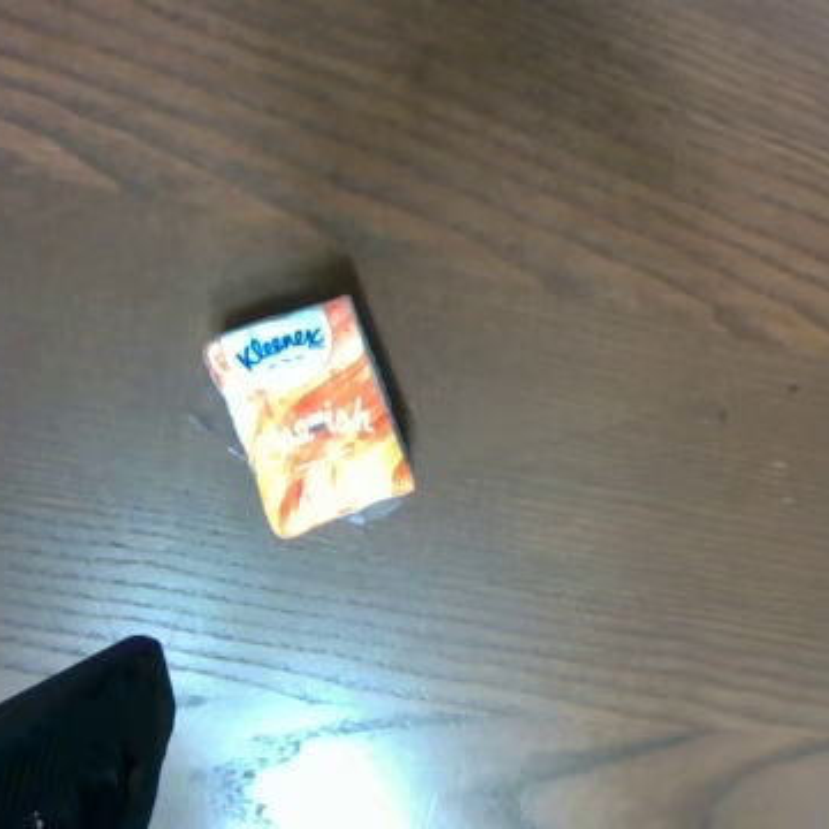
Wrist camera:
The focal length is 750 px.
Prompt: From this photo, how wide is the small orange tissue pack at pixel [293, 367]?
A. 51 millimetres B. 26 millimetres C. 13 millimetres
Response: A. 51 millimetres

Prompt: How long is the small orange tissue pack at pixel [293, 367] in reality?
A. 72 millimetres B. 282 millimetres C. 114 millimetres D. 179 millimetres
Response: A. 72 millimetres

